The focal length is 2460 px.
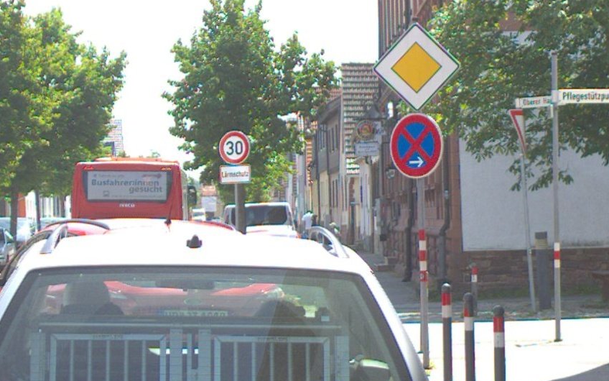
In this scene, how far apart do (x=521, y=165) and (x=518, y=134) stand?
6.17 meters

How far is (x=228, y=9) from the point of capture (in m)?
46.8

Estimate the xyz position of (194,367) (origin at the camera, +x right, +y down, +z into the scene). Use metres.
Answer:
(-0.33, 0.53, 7.40)

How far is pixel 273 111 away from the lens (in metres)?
44.6

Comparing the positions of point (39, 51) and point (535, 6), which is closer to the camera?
point (535, 6)

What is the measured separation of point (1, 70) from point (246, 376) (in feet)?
199

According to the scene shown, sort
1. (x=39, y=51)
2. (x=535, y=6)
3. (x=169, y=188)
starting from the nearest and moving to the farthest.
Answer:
(x=535, y=6) < (x=169, y=188) < (x=39, y=51)

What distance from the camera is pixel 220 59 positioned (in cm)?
4552

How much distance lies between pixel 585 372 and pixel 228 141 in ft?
78.8

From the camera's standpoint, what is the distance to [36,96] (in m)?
68.2

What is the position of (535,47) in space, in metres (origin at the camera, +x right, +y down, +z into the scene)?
(3.55, -2.18, 37.96)

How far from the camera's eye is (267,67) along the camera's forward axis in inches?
1781

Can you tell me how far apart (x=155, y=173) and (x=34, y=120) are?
46.5 feet

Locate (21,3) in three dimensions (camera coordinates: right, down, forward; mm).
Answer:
(-7945, -5193, 69113)

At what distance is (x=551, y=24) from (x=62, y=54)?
31748 millimetres

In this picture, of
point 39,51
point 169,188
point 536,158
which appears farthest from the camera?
point 39,51

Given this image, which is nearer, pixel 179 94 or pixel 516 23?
pixel 516 23

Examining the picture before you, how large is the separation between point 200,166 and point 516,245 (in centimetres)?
1180

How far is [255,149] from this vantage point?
4459 centimetres

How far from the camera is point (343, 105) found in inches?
1816

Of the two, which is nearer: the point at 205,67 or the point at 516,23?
the point at 516,23

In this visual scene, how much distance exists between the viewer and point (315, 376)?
7672 mm

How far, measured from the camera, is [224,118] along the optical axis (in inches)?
1775
